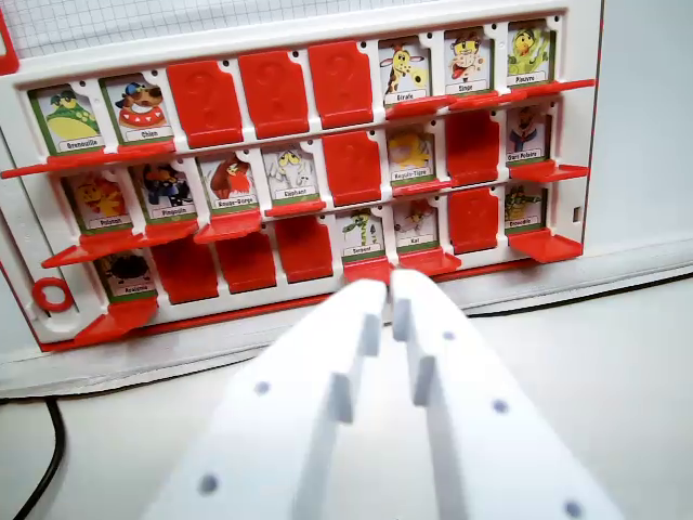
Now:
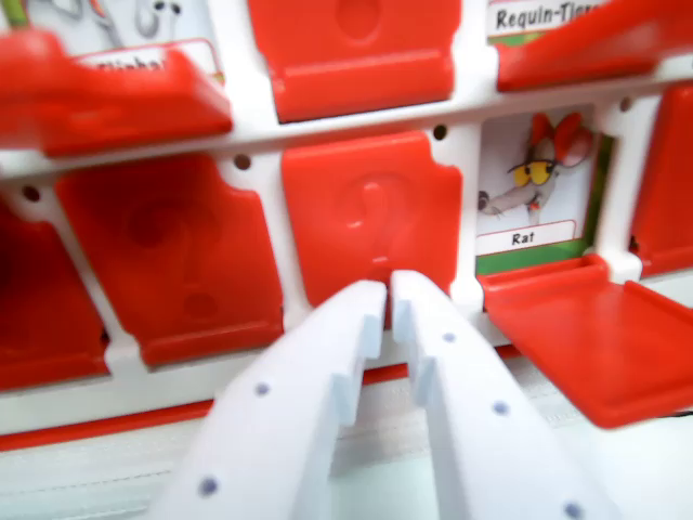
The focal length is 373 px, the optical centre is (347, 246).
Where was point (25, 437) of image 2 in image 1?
[240, 313]
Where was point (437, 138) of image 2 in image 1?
[379, 209]
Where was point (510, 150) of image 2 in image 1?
[405, 211]
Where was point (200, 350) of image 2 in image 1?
[306, 277]
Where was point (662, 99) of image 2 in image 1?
[447, 196]
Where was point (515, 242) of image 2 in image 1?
[412, 241]
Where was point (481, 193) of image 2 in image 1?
[396, 225]
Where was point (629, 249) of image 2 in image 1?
[450, 243]
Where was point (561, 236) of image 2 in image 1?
[429, 239]
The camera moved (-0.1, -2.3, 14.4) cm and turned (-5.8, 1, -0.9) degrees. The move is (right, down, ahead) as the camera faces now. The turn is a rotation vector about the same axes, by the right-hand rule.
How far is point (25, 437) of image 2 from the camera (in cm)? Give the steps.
In image 1: (240, 313)
Lens distortion: small
With the camera's turn undone = (240, 313) rotated by (5.8, -1, 0.9) degrees = (234, 273)
Disparity in x = 234 - 25 = 209 px
Pixels from centre = 234 - 347 = -113 px
Depth = (focal length · move right - pixels from centre · move ahead) / disparity = (373 · (-0.1) - (-113) · 14.4) / 209 = (-37.3 - (-1627.2)) / 209 = 1589.9 / 209 = 7.6 cm
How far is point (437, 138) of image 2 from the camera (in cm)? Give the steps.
In image 1: (379, 209)
Lens distortion: small
With the camera's turn undone = (379, 209) rotated by (5.8, -1, 0.9) degrees = (374, 171)
Disparity in x = 374 - 437 = -63 px
Pixels from centre = 374 - 347 = 27 px
Depth = (focal length · move right - pixels from centre · move ahead) / disparity = (373 · (-0.1) - 27 · 14.4) / (-63) = (-37.3 - 388.8) / (-63) = -426.1 / (-63) = 6.8 cm
